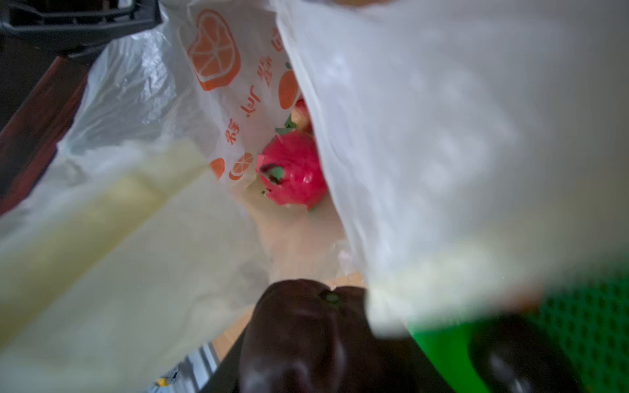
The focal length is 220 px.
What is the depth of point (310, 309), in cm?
6.9
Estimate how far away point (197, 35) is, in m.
0.157
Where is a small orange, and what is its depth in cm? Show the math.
Location: (245, 160)
Edge pixels: (231, 179), (250, 153)
Apparent size = √((250 - 231)² + (179 - 153)²) = 32 px
Actual size ≈ 3.8 cm
Distance from the camera = focal length × actual size / apparent size = 220 × 3.8 / 32 = 26.1 cm
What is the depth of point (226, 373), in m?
0.063
